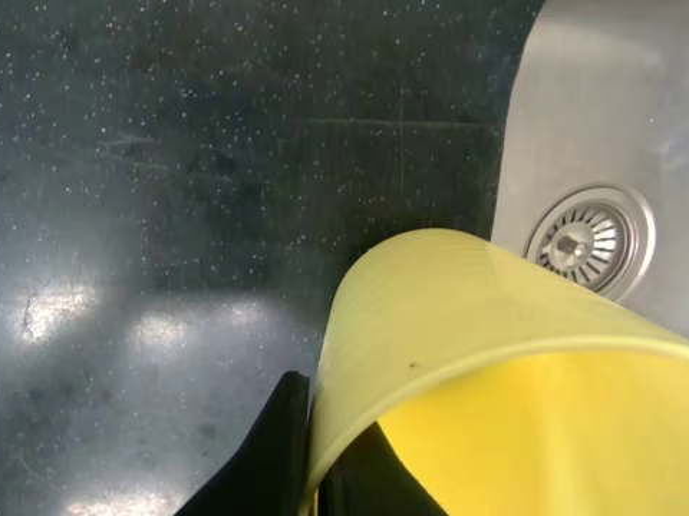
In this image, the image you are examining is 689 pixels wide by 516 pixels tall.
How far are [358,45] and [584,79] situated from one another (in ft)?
0.243

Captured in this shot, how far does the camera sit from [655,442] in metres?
0.102

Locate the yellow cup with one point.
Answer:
(517, 387)

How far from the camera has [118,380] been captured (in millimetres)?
131

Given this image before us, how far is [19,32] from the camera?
0.101 m

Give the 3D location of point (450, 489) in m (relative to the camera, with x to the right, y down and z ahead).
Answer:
(0.025, 0.056, 0.115)

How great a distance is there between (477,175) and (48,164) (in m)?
0.122

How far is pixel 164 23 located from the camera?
0.110m

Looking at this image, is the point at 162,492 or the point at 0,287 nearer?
the point at 0,287

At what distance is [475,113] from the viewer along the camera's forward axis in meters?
0.142

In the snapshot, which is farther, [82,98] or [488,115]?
[488,115]

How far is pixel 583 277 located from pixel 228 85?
13.6 cm

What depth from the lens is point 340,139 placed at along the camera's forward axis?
0.132m

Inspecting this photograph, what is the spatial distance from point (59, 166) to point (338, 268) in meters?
0.082

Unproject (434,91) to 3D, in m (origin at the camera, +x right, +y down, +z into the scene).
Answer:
(0.025, -0.048, 0.136)

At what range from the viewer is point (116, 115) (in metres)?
0.112

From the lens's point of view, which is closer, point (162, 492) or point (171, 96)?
point (171, 96)

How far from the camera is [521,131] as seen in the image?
5.88 inches
